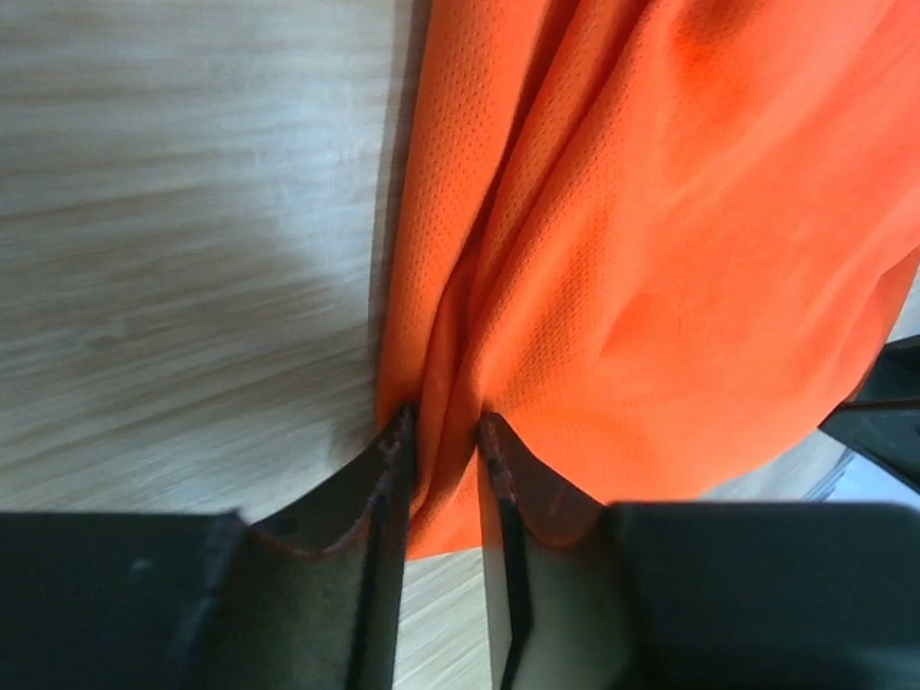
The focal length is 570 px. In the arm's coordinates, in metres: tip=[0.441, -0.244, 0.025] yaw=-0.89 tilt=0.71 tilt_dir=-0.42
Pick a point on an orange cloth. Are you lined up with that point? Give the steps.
Orange cloth: pixel (659, 236)
Going straight down, the gripper lands at: (448, 417)
Gap right in the picture ≈ 0.066 m
Gap up in the picture ≈ 0.038 m
Picture right, in the arm's axes = (cos(yaw), sin(yaw)) = (cos(-0.89), sin(-0.89)) = (0.629, -0.777)
Picture up, in the arm's axes = (-sin(yaw), cos(yaw)) = (0.777, 0.629)
Move = gap right × picture right + gap up × picture up = 0.066 × (0.629, -0.777) + 0.038 × (0.777, 0.629) = (0.071, -0.027) m
New position = tip + move = (0.441, -0.244) + (0.071, -0.027) = (0.512, -0.271) m
Length of the move = √(0.071² + (-0.027)²) = 0.076 m
Lined up (within 0.02 m)? 0.076 ≥ 0.02, so no
